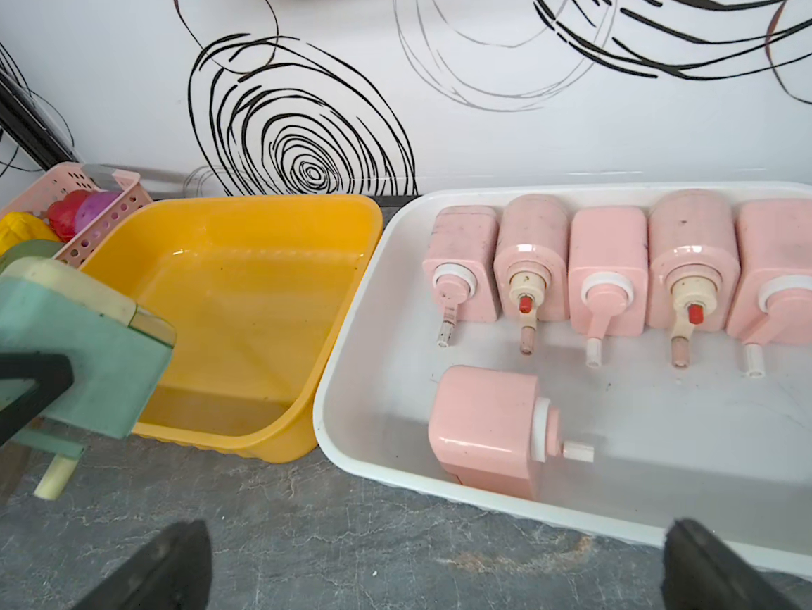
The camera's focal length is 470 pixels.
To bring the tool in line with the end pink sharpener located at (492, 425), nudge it right.
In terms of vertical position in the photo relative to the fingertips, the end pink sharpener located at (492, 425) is further up.
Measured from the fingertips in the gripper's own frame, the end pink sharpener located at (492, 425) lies 3.3 cm right, 11.1 cm down and 15.1 cm forward.
